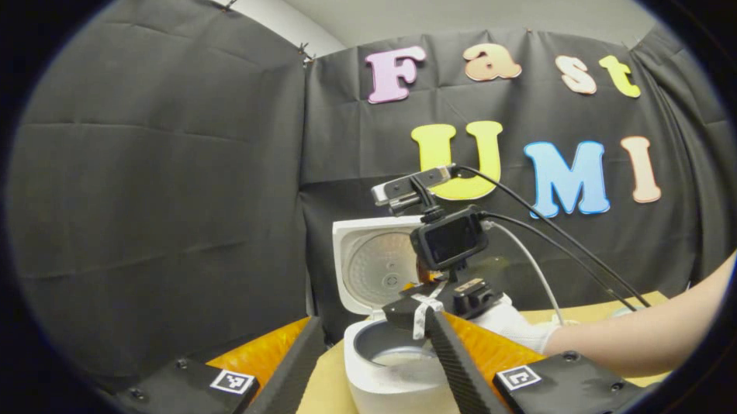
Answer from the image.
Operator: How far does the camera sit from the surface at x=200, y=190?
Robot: Approx. 69 centimetres.
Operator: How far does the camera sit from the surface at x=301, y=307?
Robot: Approx. 102 centimetres.
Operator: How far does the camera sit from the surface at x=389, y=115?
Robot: Approx. 103 centimetres.
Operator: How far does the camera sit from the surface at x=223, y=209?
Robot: Approx. 77 centimetres.
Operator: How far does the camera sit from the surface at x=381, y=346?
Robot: Approx. 56 centimetres.
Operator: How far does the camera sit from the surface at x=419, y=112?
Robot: Approx. 99 centimetres.
